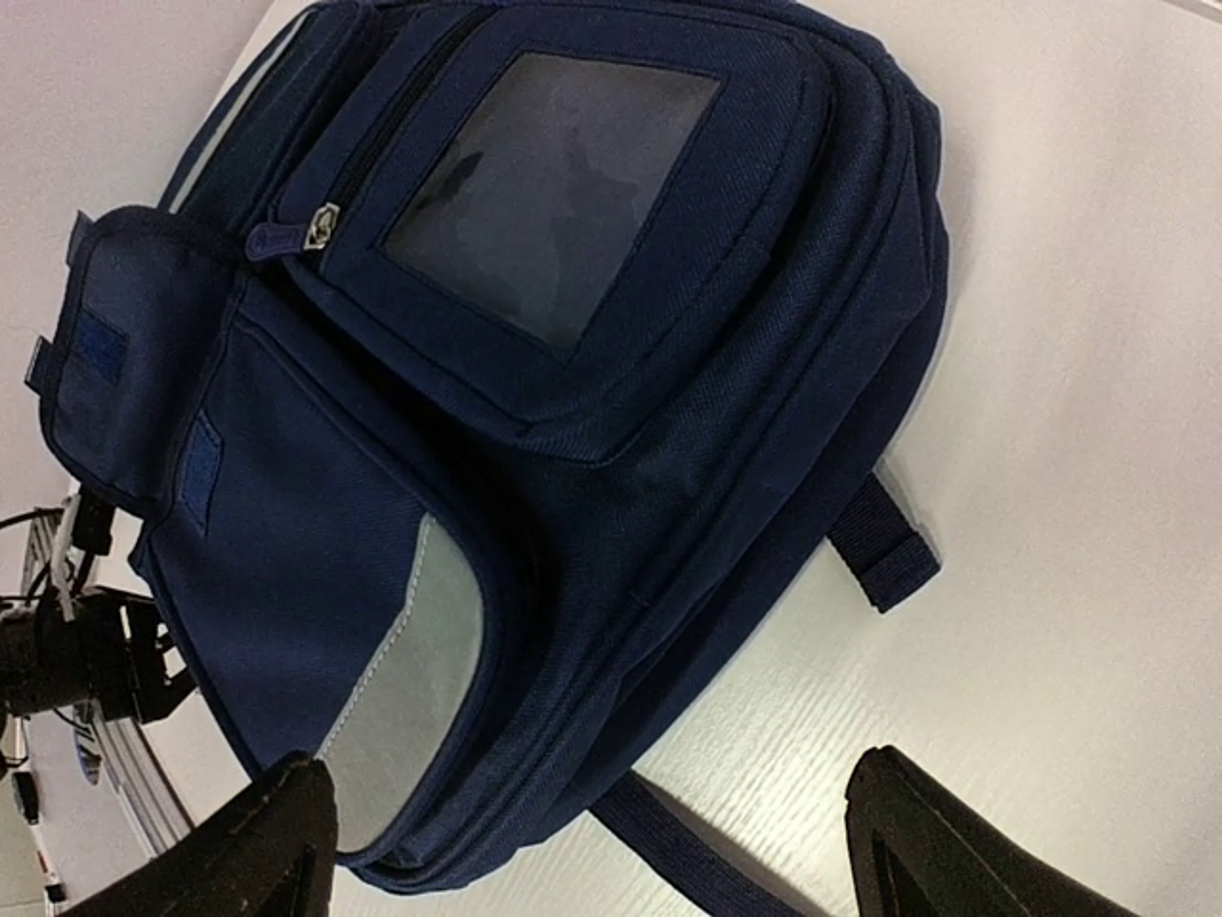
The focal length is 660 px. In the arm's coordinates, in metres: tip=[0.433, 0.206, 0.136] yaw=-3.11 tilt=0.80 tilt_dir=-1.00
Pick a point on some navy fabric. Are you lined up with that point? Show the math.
Navy fabric: at (634, 486)
Spot straight below the gripper: (791, 674)
Error right in the image ≈ -0.012 m
Error up in the image ≈ 0.054 m
Image right, in the arm's axes = (cos(yaw), sin(yaw)) = (cos(-3.11), sin(-3.11)) = (-1.000, -0.032)
Image up, in the arm's axes = (-sin(yaw), cos(yaw)) = (0.032, -1.000)
Move = error right · image right + error up · image up = -0.012 · (-1.000, -0.032) + 0.054 · (0.032, -1.000) = (0.014, -0.054) m
Target = tip + move = (0.433, 0.206) + (0.014, -0.054) = (0.447, 0.152) m
Distance to move = √(0.014² + (-0.054)²) = 0.056 m
Lined up (within 0.02 m)? 0.056 ≥ 0.02, so no
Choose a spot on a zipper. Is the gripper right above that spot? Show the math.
Zipper: at (273, 239)
Spot straight below the gripper: (791, 674)
Error right in the image ≈ -0.130 m
Error up in the image ≈ 0.142 m
Image right, in the arm's axes = (cos(yaw), sin(yaw)) = (cos(-3.11), sin(-3.11)) = (-1.000, -0.032)
Image up, in the arm's axes = (-sin(yaw), cos(yaw)) = (0.032, -1.000)
Move = error right · image right + error up · image up = -0.130 · (-1.000, -0.032) + 0.142 · (0.032, -1.000) = (0.135, -0.138) m
Target = tip + move = (0.433, 0.206) + (0.135, -0.138) = (0.568, 0.068) m
Distance to move = √(0.135² + (-0.138)²) = 0.193 m
Lined up (within 0.02 m)? 0.193 ≥ 0.02, so no
